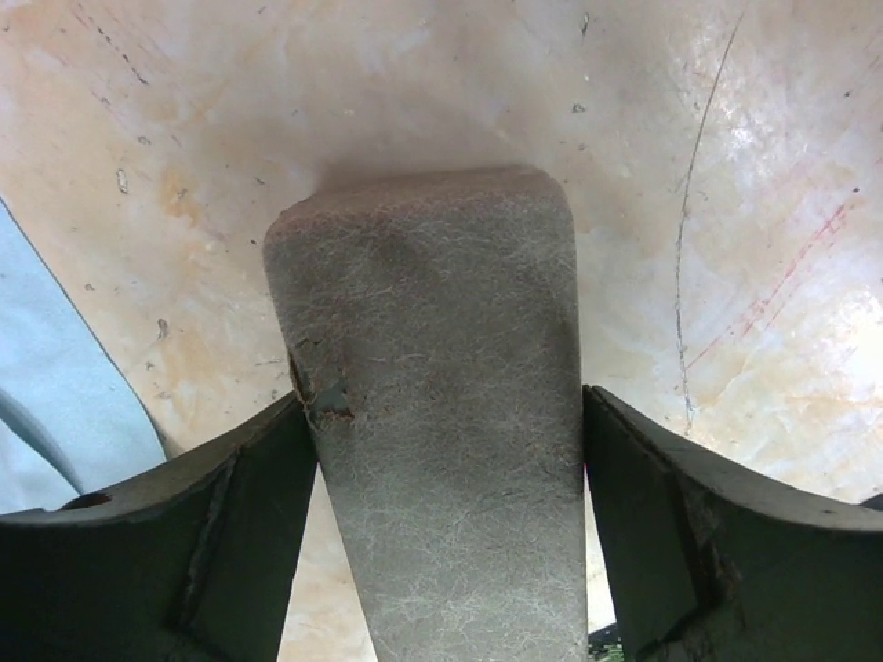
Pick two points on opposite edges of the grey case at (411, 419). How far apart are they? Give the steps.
Actual span ≈ 6.4 cm
Opposite edges: (309, 423), (582, 413)
Span in pixels = √((582 - 309)² + (423 - 413)²) = 273 px
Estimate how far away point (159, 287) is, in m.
0.15
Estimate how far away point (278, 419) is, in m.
0.12
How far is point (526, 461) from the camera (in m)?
0.13
